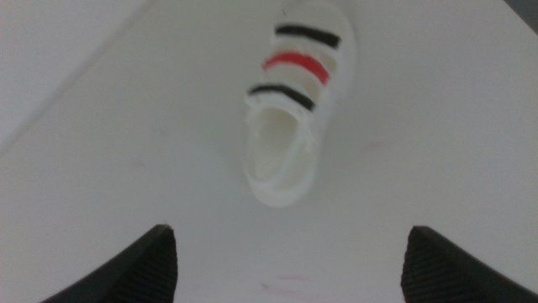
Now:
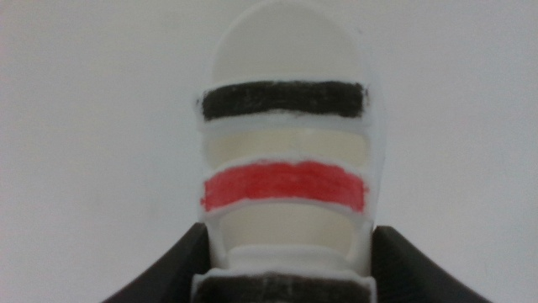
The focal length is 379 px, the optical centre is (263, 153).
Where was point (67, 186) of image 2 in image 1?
[48, 279]
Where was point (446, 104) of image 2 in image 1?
[343, 285]
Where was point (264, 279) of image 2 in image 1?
moved
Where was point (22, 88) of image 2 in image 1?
[34, 195]
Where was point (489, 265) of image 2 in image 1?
out of view
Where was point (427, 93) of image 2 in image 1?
[328, 272]
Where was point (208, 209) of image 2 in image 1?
moved
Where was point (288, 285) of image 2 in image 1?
moved
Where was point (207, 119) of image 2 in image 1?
moved
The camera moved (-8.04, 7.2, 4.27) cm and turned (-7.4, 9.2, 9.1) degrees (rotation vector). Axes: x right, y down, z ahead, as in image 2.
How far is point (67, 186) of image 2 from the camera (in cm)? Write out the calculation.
Match in image 1: (48, 279)
Lens distortion: small
With the camera's turn undone = (48, 279) rotated by (7.4, -9.2, -9.1) degrees = (-8, 276)
Disparity in y = 276 - 186 = 90 px
Pixels from centre = 276 - 153 = 123 px
Depth = (focal length × move down - pixels from centre × move ahead) / disparity = (379 × 7.2 - 123 × 4.27) / 90 = (2728.8 - 525.21) / 90 = 2203.59 / 90 = 24.5 cm
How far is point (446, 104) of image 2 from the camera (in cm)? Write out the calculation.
Match in image 1: (343, 285)
Lens distortion: small
With the camera's turn undone = (343, 285) rotated by (7.4, -9.2, -9.1) degrees = (294, 221)
Disparity in x = 294 - 446 = -152 px
Pixels from centre = 294 - 263 = 31 px
Depth = (focal length × move right - pixels from centre × move ahead) / disparity = (379 × (-8.04) - 31 × 4.27) / (-152) = (-3047.16 - 132.37) / (-152) = -3179.53 / (-152) = 20.9 cm
